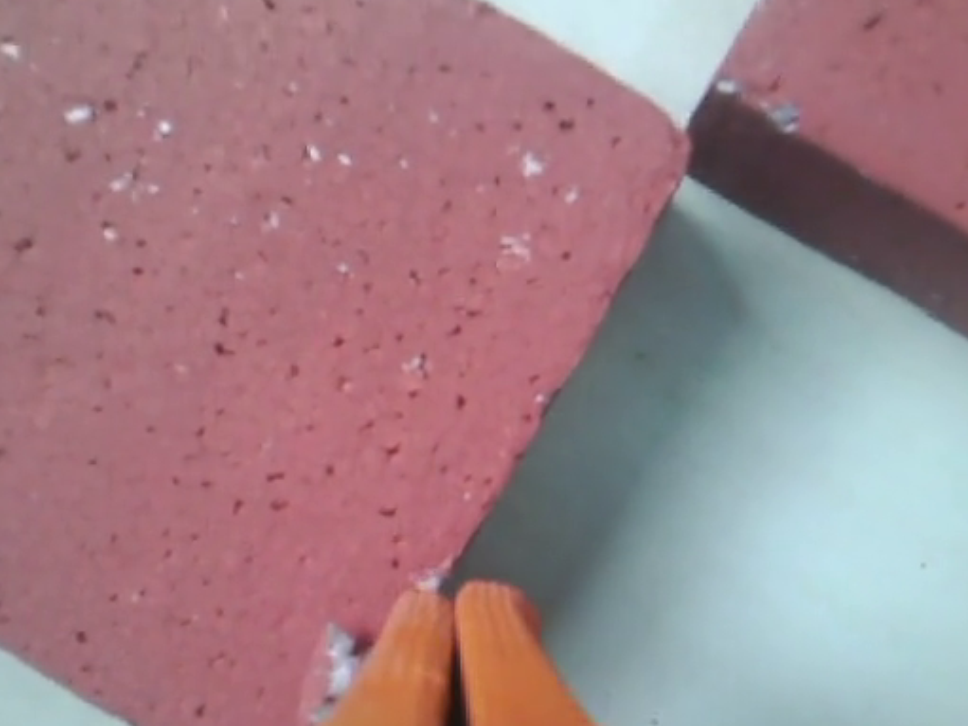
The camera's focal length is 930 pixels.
> Where do I need to move, side to side and up and down, to be pointing at the loose brick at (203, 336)?
I'd say 4 cm left and 3 cm up.
> The loose brick: how far in front of the fingers, along the direction the hand points?
I'd say 3 cm.
